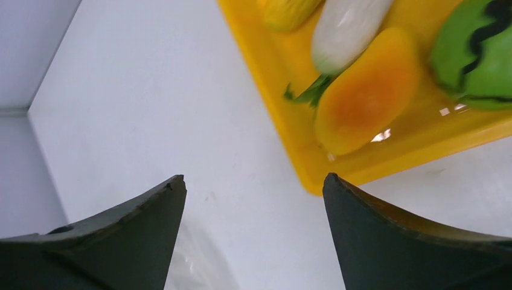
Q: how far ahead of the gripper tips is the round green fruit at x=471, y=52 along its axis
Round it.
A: 7 centimetres.
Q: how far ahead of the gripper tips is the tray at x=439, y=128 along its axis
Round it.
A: 8 centimetres.
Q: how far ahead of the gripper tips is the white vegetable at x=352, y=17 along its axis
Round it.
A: 14 centimetres.
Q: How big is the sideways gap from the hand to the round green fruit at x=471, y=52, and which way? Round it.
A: Right: 14 centimetres.
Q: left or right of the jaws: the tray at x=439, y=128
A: Right.
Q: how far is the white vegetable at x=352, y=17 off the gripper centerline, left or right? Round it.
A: Right: 9 centimetres.
